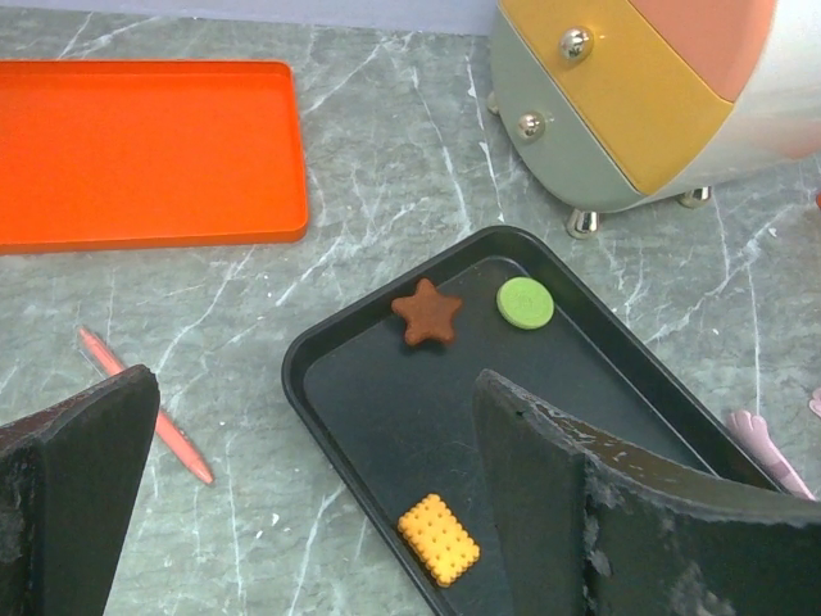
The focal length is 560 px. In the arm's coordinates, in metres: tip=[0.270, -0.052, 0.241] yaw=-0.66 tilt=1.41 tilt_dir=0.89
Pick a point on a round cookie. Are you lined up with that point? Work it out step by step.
Round cookie: pixel (526, 304)
Where the gripper would land, going straight down: (284, 522)
Gap right in the image ~ 0.179 m
Gap up in the image ~ 0.163 m
Image right, in the arm's axes = (cos(yaw), sin(yaw)) = (cos(-0.66), sin(-0.66)) = (0.790, -0.613)
Image up, in the arm's axes = (-sin(yaw), cos(yaw)) = (0.613, 0.790)
Move = gap right * image right + gap up * image up = 0.179 * (0.790, -0.613) + 0.163 * (0.613, 0.790) = (0.241, 0.019) m
New position = tip + move = (0.270, -0.052) + (0.241, 0.019) = (0.511, -0.033) m
Length of the move = sqrt(0.241**2 + 0.019**2) = 0.242 m
Lined up (within 0.02 m)? 0.242 >= 0.02, so no
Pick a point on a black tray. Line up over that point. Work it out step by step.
Black tray: pixel (379, 394)
Where the gripper would land, going straight down: (284, 522)
Gap right in the image ~ 0.062 m
Gap up in the image ~ 0.088 m
Image right, in the arm's axes = (cos(yaw), sin(yaw)) = (cos(-0.66), sin(-0.66)) = (0.790, -0.613)
Image up, in the arm's axes = (-sin(yaw), cos(yaw)) = (0.613, 0.790)
Move = gap right * image right + gap up * image up = 0.062 * (0.790, -0.613) + 0.088 * (0.613, 0.790) = (0.103, 0.032) m
New position = tip + move = (0.270, -0.052) + (0.103, 0.032) = (0.373, -0.020) m
Length of the move = sqrt(0.103**2 + 0.032**2) = 0.108 m
Already lined up (within 0.02 m)? 0.108 >= 0.02, so no
